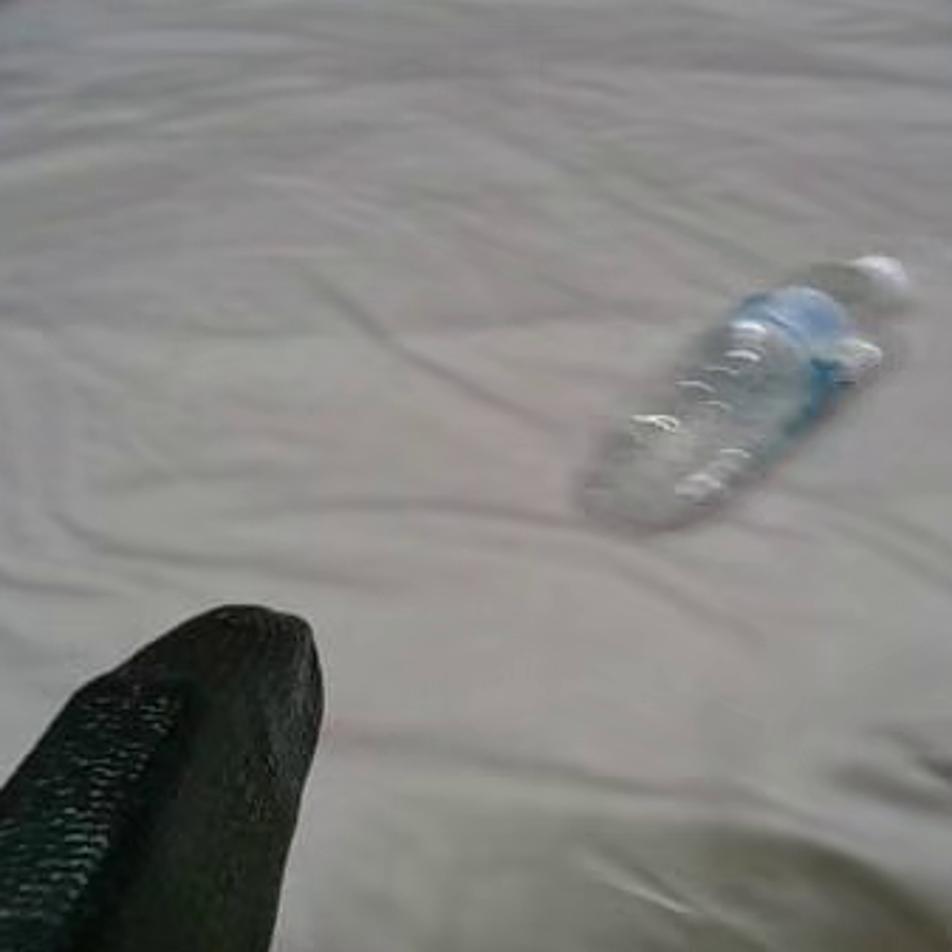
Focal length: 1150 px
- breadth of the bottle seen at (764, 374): 6.0 cm.
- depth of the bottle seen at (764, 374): 48.3 cm.
